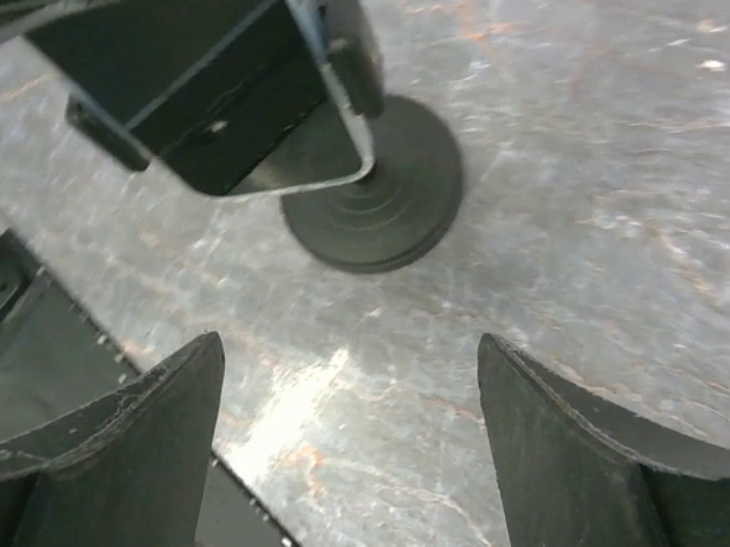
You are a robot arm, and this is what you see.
What's the camera's distance to the spot at (27, 439), in cm? Leave out the unit.
=> 8.3
What's the camera's distance to the spot at (254, 95), in cm? Leave out the unit.
=> 17.6
What's the camera's distance to the spot at (594, 204), in cm? Leave out the unit.
=> 31.4
What's the camera's distance to the spot at (352, 387), in cm? Leave out the unit.
=> 32.5
What's the camera's distance to the spot at (62, 299), in cm? Leave out the unit.
=> 38.6
